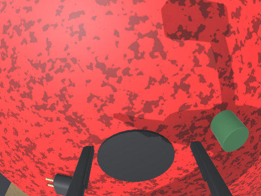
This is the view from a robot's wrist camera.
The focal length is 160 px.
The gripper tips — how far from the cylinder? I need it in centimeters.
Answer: Approximately 9.8 cm.
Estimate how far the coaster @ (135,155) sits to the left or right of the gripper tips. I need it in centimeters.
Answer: Probably 0.2 cm to the left.
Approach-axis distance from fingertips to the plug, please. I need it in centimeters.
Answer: Still 3.8 cm.
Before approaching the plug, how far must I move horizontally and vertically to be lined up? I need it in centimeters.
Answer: It needs 11.3 cm to the left and 11.9 cm down.
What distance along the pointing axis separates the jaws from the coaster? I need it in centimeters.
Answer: 5.3 cm more.
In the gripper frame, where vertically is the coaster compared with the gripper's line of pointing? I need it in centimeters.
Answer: You need 6.6 cm down.
